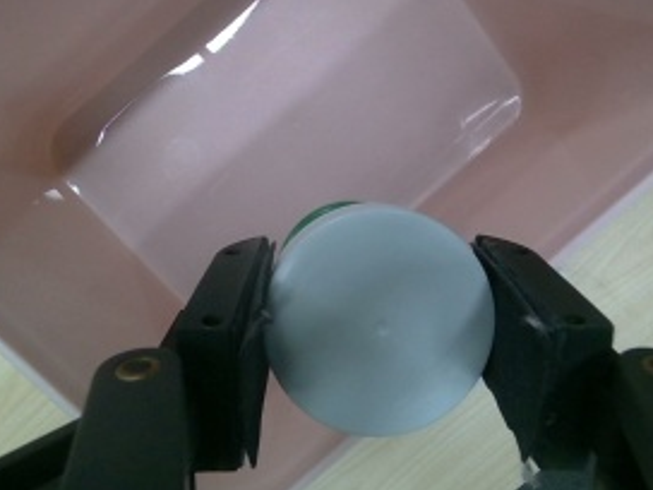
<question>What's the distance to pixel (44, 106) from the camera position, in millimeters?</question>
<answer>About 236 mm.</answer>
<question>What depth would a depth sensor at the camera report for pixel (418, 178), in millimeters?</question>
<answer>About 271 mm.</answer>
<question>Is pixel (118, 145) nearer the camera than pixel (1, 255) is? Yes or no?</question>
<answer>No.</answer>
<question>how far apart pixel (44, 106) and pixel (418, 178)
Use millimeters.</question>
<answer>About 182 mm.</answer>
<question>Distance of pixel (27, 94) relative to pixel (430, 118), in millimeters?</question>
<answer>About 185 mm.</answer>
<question>Along the viewing direction, how far away is pixel (433, 3), in millimeters?</question>
<answer>About 256 mm.</answer>
<question>Please report the distance between the lens and pixel (430, 118). Use millimeters.</question>
<answer>About 266 mm.</answer>
